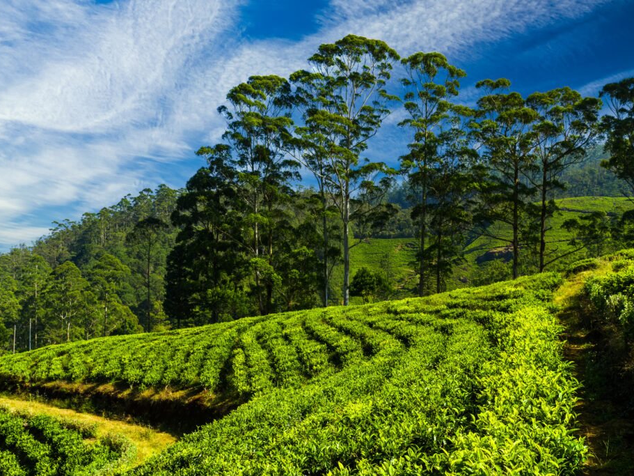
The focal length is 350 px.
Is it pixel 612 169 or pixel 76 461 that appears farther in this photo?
pixel 612 169

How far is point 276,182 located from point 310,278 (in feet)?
33.9

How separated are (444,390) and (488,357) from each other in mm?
1946

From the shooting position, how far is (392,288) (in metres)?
41.6

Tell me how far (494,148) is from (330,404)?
104 ft

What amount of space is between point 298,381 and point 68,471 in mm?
8830

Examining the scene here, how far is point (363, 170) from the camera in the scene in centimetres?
3069

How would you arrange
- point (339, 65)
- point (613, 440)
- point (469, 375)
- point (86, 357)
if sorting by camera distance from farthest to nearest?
point (339, 65), point (86, 357), point (469, 375), point (613, 440)

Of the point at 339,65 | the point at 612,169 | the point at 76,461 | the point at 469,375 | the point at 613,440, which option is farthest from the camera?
the point at 612,169

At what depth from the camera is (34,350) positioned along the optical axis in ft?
82.0

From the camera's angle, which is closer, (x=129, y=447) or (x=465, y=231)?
(x=129, y=447)

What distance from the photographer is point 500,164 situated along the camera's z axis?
32.9m

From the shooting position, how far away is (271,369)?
1359 centimetres

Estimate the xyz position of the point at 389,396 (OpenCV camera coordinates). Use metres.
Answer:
(1.30, 2.86, 6.43)

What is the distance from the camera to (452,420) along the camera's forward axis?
16.3 ft

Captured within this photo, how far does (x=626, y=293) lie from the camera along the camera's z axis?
28.8 feet

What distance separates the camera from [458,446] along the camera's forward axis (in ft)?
13.5

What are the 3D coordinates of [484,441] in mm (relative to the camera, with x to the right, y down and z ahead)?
(1844, 2242, 3950)

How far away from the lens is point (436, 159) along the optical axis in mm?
32733

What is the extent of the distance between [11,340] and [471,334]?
3561 inches

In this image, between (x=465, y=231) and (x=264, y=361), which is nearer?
(x=264, y=361)

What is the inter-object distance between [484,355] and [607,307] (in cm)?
390

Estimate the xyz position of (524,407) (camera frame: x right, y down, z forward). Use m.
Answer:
(2.68, 2.19, 4.66)
